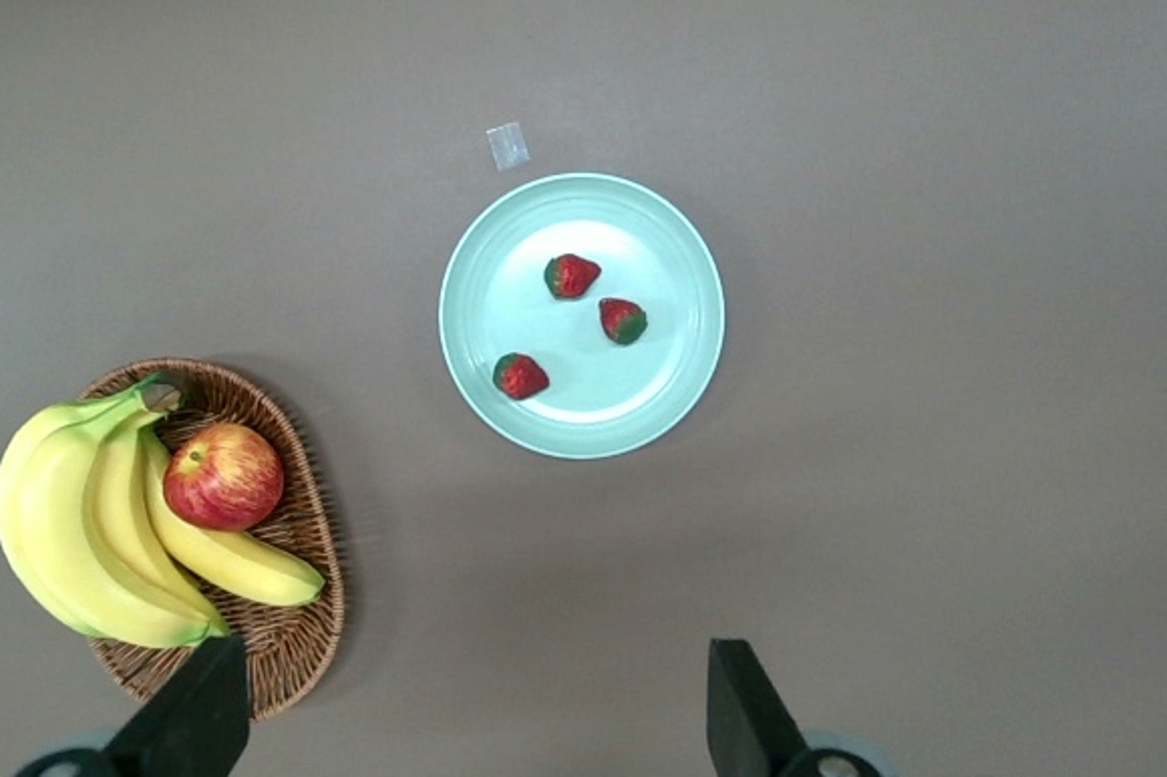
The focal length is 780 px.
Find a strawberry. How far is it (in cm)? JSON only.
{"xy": [570, 272], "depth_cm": 53.0}
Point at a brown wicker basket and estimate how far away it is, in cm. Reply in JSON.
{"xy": [292, 643], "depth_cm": 58.6}
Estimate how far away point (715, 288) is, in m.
0.53
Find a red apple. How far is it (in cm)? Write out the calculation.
Pixel: (226, 478)
Edge pixels: (185, 521), (264, 441)
Size in pixels = sqrt((264 - 185)^2 + (521 - 441)^2) = 112 px
True size: about 7.4 cm
Distance = focal length * true size / size in pixels = 780 * 7.4 / 112 = 51.5 cm
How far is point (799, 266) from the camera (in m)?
0.55
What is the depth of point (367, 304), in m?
0.57
